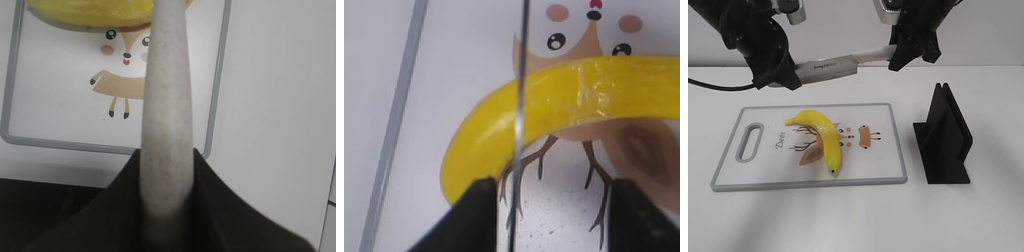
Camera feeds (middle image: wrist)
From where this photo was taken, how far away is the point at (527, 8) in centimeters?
28.6 centimeters

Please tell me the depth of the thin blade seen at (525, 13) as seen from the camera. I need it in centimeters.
28.6 centimeters

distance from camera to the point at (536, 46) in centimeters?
28.4 centimeters

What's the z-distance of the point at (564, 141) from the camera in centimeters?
27.9 centimeters

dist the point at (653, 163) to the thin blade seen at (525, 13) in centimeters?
11.4 centimeters

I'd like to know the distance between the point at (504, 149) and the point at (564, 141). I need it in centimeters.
4.2 centimeters

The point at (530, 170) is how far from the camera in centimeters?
28.2 centimeters

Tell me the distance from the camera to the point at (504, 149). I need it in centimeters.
25.5 centimeters

